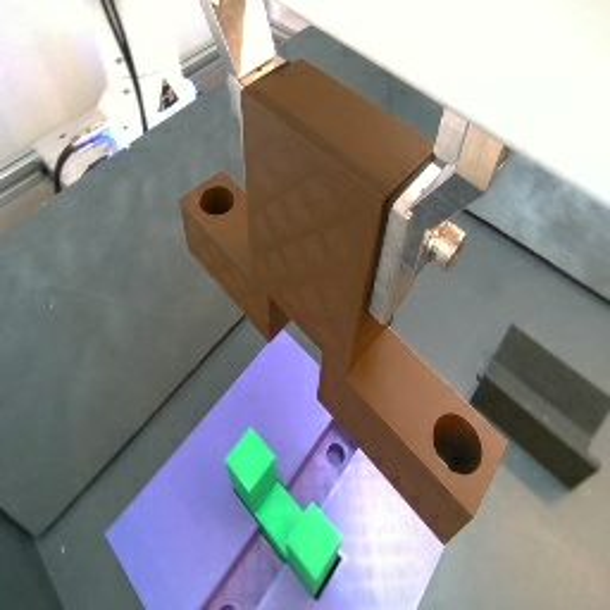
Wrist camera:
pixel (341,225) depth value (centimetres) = 12.5
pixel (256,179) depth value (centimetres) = 15.2
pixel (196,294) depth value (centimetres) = 46.5
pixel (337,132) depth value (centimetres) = 12.5
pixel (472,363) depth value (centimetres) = 47.2
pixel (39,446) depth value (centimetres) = 37.1
